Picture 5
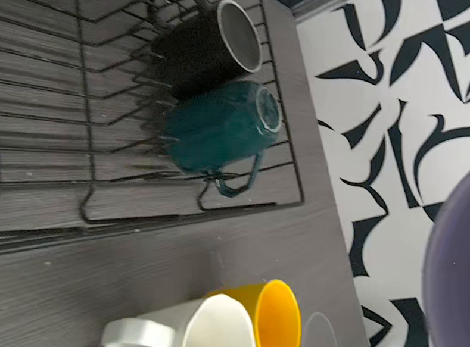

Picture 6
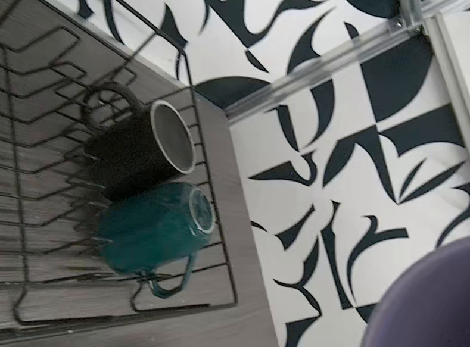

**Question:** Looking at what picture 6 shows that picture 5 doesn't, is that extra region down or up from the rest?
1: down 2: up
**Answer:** 2

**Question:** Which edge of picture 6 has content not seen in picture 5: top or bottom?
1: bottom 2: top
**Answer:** 2

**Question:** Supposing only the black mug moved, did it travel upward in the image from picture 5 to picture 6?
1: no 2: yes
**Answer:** 1

